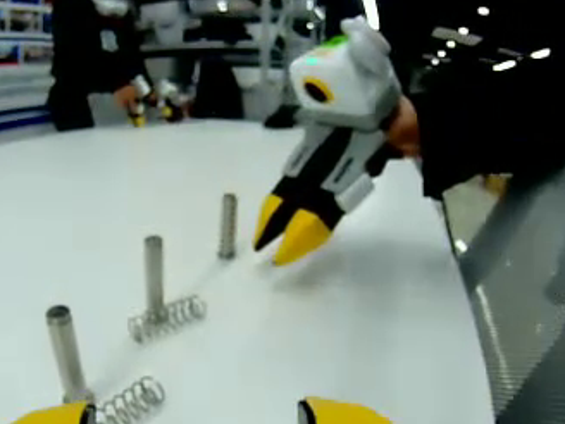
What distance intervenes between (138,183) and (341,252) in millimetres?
336

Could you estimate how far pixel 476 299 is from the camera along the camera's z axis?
0.340 meters

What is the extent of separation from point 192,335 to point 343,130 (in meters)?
0.204

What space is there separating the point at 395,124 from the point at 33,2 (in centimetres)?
274.1

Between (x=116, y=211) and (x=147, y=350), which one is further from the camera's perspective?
(x=116, y=211)

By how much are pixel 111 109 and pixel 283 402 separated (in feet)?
4.877

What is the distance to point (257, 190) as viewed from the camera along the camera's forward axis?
0.553 metres

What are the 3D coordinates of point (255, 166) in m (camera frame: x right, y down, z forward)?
(-0.051, -0.090, 0.723)

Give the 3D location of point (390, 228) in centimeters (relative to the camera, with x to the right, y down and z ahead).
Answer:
(13.9, 1.9, 45.5)

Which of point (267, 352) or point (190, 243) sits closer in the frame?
point (267, 352)

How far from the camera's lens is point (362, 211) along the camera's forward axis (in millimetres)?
507

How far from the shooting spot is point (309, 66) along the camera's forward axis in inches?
10.50

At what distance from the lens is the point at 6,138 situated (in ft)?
6.210

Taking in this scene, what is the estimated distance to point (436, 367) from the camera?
0.212 metres

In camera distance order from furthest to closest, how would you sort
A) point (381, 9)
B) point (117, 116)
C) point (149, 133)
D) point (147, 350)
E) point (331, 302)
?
point (381, 9) → point (117, 116) → point (149, 133) → point (331, 302) → point (147, 350)

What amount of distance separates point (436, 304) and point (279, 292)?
5.46 inches

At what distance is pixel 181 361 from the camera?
192 millimetres

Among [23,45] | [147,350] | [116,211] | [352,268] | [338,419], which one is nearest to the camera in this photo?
[338,419]

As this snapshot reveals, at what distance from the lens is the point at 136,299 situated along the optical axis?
0.798 ft

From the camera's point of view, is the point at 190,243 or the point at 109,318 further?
the point at 190,243

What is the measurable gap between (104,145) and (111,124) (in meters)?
0.595

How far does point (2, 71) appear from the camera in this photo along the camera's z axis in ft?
5.728

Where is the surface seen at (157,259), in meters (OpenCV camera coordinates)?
(-0.074, 0.028, 0.208)
